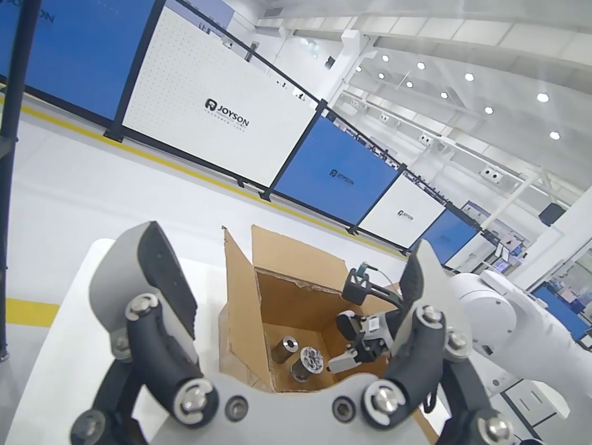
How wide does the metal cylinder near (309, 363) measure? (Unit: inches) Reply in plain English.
Roughly 2.1 in.
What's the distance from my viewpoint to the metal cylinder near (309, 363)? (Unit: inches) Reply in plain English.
Depth: 20.7 in.
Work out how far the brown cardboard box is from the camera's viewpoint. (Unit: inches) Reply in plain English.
It's roughly 22.2 in from the lens.
